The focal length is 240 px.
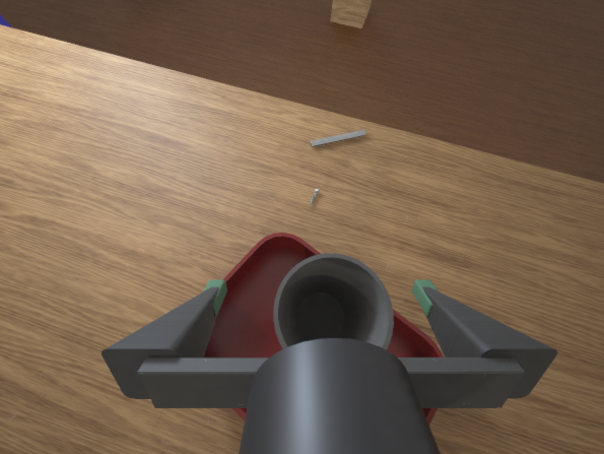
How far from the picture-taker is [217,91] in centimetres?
35.4

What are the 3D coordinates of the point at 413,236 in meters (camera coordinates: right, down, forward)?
(0.127, 0.011, 0.274)

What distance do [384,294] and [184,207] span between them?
235mm

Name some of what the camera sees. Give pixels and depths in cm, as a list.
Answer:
- cup (332, 303): 23.6 cm

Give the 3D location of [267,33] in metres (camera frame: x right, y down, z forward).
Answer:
(-0.258, -1.463, 1.863)

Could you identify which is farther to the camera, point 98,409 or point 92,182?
point 92,182

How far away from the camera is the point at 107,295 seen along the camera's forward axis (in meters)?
0.240

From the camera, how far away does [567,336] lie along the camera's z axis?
0.775ft

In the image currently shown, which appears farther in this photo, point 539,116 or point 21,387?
point 539,116

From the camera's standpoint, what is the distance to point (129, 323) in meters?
0.230

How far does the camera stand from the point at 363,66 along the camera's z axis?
5.729 ft

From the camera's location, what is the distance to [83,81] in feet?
1.162

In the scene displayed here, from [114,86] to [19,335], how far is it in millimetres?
326

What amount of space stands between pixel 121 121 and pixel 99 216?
0.464 ft

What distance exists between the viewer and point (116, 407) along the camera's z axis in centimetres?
20.4

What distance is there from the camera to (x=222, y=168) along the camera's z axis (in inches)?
11.93

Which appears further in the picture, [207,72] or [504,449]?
[207,72]

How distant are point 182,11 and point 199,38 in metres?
0.369
